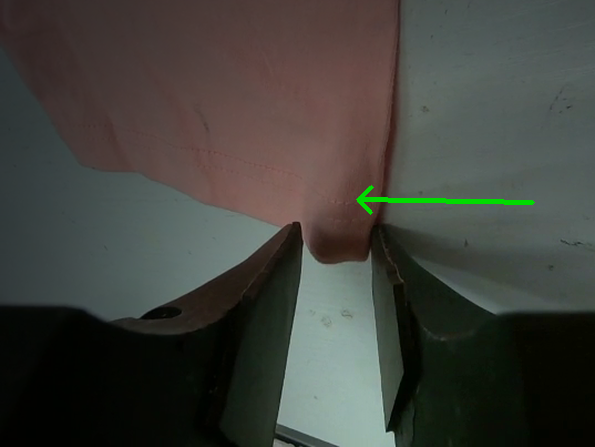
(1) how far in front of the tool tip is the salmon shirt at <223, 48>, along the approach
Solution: about 44 millimetres
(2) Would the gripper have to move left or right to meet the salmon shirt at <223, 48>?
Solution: left
